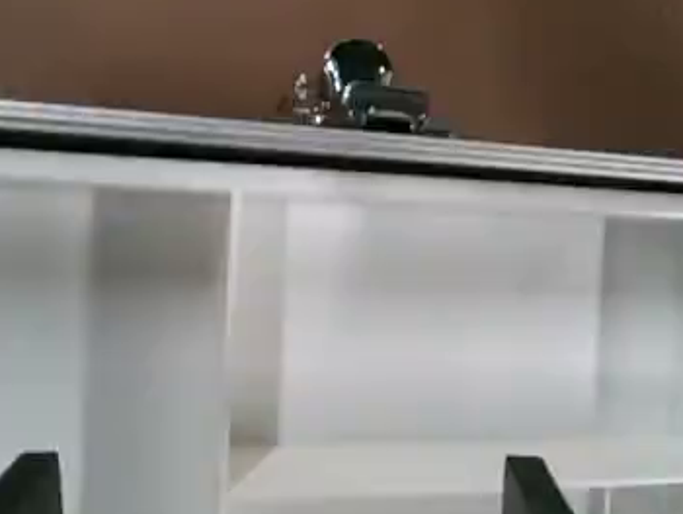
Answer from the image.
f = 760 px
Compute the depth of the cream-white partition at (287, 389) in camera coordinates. 0.201 metres.
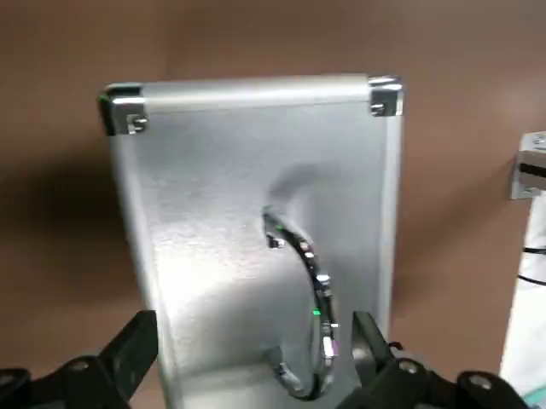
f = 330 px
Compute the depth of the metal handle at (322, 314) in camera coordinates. 0.165 metres.
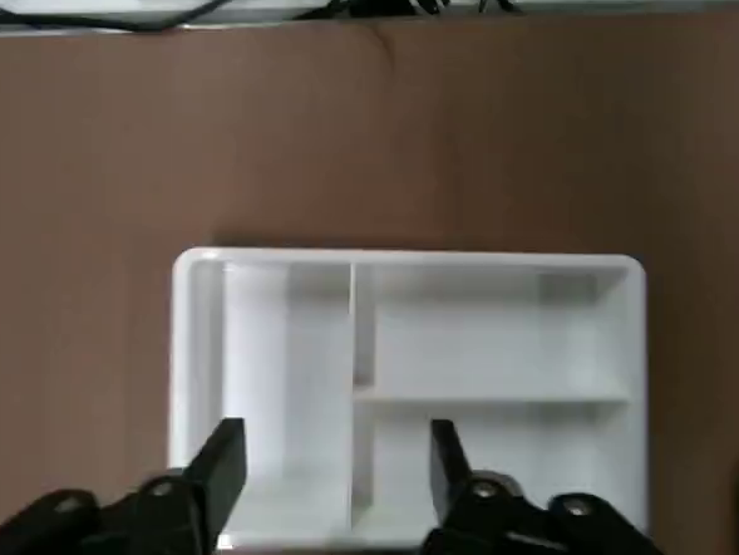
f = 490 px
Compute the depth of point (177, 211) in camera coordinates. 0.272 metres.
